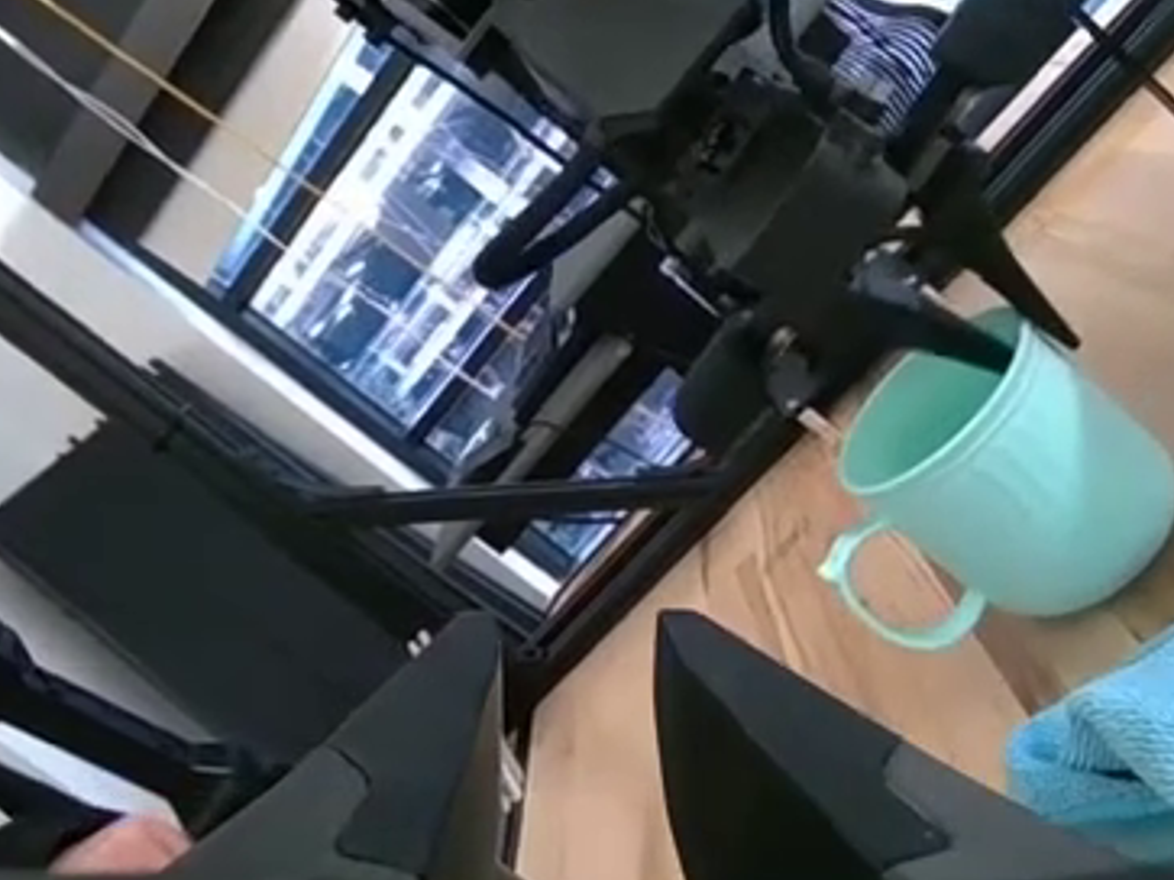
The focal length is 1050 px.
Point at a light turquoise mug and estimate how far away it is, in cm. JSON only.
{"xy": [1004, 467], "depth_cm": 35.0}
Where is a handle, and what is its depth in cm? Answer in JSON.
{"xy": [939, 635], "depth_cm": 42.0}
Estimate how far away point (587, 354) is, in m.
1.285
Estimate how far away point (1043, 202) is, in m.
0.648
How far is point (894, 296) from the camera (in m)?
0.359
